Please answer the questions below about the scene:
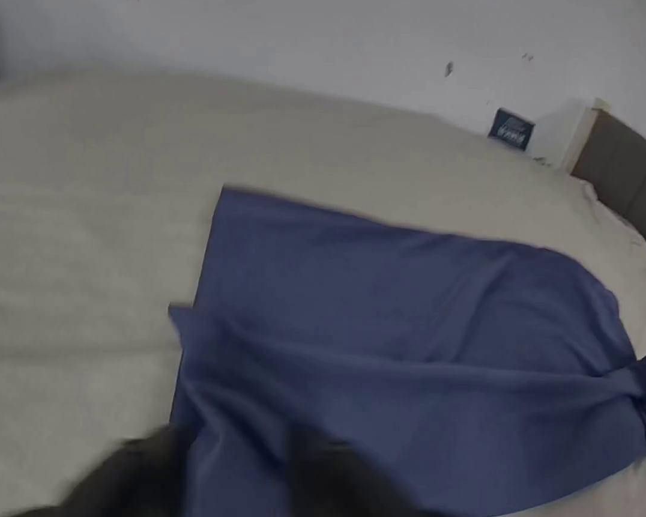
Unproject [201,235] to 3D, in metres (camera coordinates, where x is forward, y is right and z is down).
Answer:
(0.315, -0.117, -0.023)

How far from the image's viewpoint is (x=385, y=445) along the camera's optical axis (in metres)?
0.214

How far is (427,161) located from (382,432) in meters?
0.542

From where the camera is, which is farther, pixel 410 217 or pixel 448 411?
pixel 410 217

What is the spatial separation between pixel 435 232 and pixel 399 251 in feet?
0.279

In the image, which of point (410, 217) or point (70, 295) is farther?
point (410, 217)

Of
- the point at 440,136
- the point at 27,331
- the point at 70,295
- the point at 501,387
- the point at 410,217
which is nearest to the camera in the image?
the point at 27,331

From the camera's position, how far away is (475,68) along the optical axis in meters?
0.945

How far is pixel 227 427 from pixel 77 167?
1.263 ft

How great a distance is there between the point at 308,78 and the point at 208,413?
3.296 ft

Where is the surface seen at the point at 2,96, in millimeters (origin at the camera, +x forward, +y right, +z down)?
(527, -774, -447)

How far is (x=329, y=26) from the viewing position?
33.72 inches

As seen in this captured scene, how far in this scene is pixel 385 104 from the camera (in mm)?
1019

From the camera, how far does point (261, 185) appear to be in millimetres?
411

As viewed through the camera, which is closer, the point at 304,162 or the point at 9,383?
the point at 9,383

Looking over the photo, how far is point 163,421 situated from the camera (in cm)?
18.0

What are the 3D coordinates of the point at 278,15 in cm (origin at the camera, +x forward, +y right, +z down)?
(82.5, -8.4, -70.3)

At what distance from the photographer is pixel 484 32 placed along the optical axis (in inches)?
34.15

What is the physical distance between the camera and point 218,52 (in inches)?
34.45

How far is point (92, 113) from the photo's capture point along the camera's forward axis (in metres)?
0.493

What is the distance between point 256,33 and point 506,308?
946 mm

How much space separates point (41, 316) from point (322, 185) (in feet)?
1.182

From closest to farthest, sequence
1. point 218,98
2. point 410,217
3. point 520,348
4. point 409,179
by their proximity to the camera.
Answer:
point 520,348 < point 410,217 < point 409,179 < point 218,98
